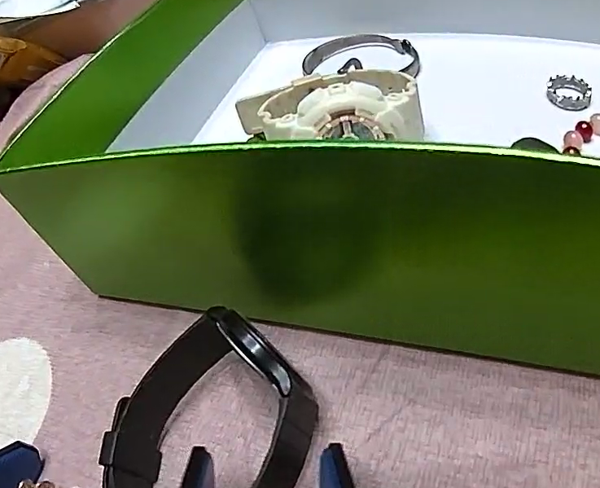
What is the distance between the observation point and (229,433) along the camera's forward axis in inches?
5.56

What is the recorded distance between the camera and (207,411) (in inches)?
5.83

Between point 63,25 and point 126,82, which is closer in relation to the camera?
point 126,82

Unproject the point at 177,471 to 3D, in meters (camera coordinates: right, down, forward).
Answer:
(-0.037, 0.067, 0.136)

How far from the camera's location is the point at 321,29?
0.948 ft

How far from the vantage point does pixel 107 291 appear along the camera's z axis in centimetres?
18.8

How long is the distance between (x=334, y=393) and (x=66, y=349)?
0.113 metres

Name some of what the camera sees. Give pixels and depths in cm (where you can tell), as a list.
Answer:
- black watch (225,424): 14.4 cm
- small ring (569,91)
- metal bangle (360,49)
- cream watch (339,110): 16.5 cm
- green box (437,228): 10.1 cm

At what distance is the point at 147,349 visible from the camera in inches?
6.79

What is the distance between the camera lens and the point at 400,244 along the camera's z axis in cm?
11.0

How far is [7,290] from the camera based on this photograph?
0.735 ft

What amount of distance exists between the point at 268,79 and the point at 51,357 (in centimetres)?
18.7

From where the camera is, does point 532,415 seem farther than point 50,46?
No

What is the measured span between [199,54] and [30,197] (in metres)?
0.137

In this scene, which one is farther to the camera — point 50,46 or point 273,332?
point 50,46

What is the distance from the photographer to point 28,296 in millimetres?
215

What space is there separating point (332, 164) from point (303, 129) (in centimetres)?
7.6

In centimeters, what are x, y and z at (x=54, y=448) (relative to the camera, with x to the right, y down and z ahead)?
(-8.9, 7.1, 15.4)
